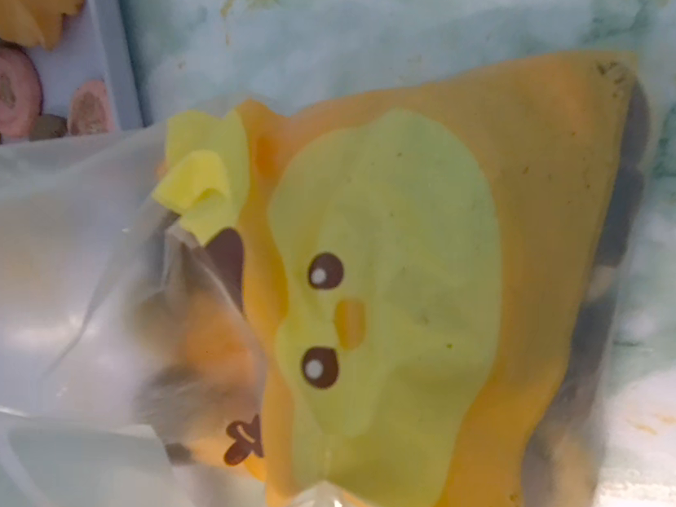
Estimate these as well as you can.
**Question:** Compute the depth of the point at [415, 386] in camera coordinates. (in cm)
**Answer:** Around 9.9 cm.

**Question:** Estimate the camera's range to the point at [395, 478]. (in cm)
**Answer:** Around 9.8 cm.

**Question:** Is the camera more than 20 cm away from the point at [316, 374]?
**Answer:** No.

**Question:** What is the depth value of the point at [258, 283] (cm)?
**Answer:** Around 11.0 cm.

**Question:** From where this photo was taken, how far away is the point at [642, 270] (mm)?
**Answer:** Around 122 mm.

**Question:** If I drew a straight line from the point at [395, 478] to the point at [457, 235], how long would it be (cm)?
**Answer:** Around 4.4 cm.

